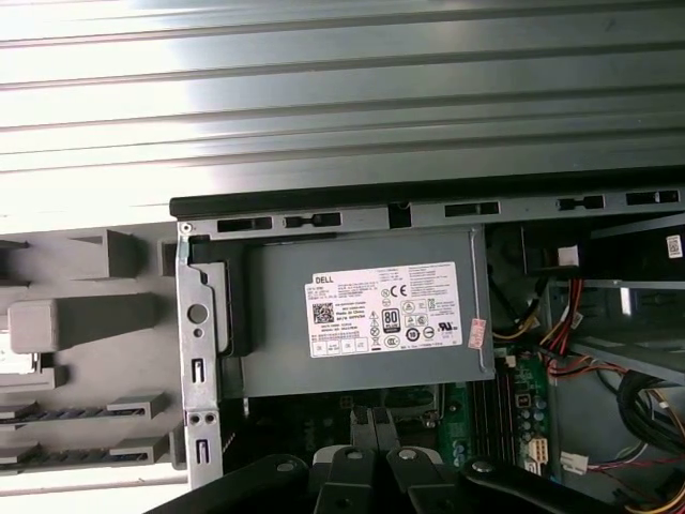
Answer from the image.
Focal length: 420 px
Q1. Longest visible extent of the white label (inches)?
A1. 3.0 in

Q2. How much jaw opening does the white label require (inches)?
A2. 1.7 in

